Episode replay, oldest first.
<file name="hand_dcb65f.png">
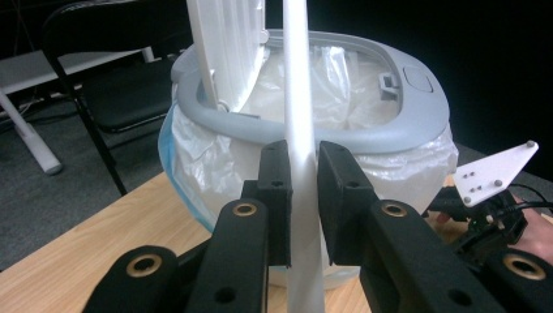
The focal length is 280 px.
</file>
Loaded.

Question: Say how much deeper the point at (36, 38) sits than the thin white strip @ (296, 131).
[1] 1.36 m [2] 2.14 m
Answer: [1] 1.36 m

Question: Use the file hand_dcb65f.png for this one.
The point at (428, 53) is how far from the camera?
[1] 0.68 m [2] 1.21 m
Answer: [2] 1.21 m

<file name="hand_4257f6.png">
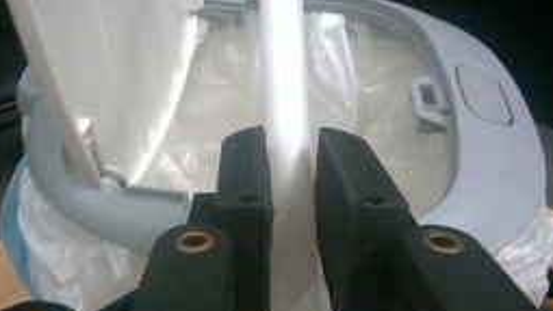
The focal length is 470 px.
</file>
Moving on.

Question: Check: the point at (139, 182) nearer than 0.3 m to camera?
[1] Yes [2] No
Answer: [1] Yes

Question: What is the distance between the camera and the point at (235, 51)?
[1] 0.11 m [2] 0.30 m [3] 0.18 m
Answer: [2] 0.30 m

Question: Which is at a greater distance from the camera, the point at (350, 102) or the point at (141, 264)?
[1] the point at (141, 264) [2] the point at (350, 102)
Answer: [2] the point at (350, 102)

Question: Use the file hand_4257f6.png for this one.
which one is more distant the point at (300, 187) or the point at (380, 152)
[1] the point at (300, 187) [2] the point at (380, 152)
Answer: [2] the point at (380, 152)

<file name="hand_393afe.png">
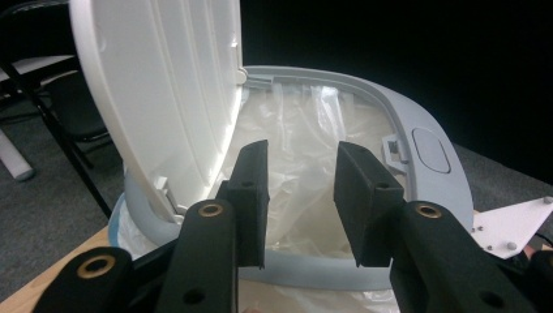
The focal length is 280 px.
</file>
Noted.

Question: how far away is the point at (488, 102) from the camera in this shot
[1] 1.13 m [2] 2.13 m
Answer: [1] 1.13 m

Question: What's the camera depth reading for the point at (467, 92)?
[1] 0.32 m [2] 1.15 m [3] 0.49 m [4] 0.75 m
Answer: [2] 1.15 m

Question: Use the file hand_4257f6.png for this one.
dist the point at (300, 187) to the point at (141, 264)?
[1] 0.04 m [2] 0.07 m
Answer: [2] 0.07 m

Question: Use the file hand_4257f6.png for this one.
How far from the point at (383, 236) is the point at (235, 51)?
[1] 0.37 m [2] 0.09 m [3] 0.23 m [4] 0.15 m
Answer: [3] 0.23 m

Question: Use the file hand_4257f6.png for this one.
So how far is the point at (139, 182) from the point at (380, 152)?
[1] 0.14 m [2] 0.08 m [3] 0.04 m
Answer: [1] 0.14 m

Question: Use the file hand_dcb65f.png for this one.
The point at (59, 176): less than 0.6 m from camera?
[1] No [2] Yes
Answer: [1] No

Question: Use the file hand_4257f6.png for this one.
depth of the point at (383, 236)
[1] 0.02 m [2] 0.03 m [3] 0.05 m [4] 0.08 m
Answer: [4] 0.08 m

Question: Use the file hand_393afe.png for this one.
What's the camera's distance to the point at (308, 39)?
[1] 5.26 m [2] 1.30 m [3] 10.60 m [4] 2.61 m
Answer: [2] 1.30 m

